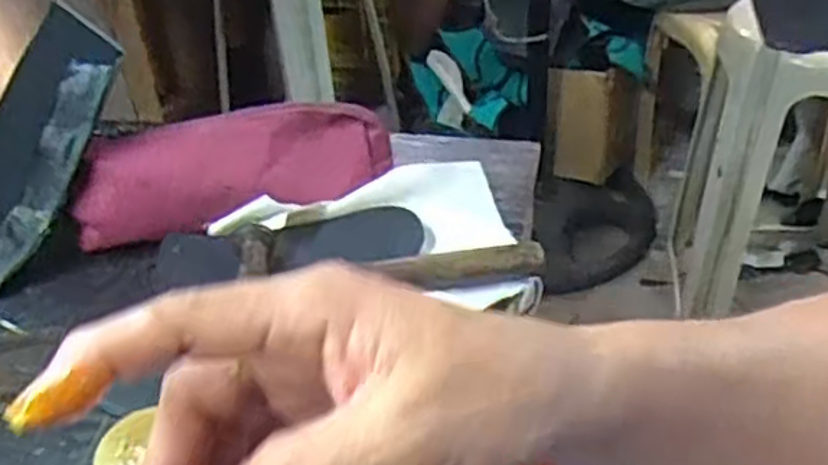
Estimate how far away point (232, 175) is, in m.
0.569
